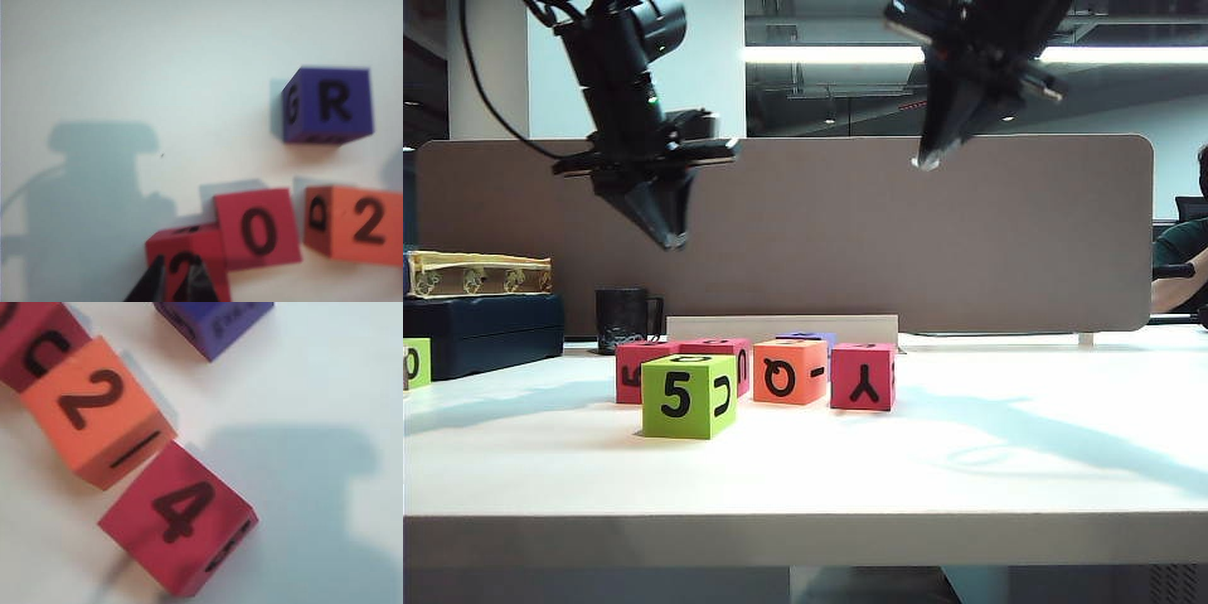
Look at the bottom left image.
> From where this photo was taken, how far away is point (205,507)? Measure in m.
0.259 meters
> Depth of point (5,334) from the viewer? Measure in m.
0.293 meters
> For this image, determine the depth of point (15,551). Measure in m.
0.318 meters
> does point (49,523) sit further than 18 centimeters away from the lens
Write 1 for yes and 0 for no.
1
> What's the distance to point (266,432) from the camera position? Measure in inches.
12.4 inches
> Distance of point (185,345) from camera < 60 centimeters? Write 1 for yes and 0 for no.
1
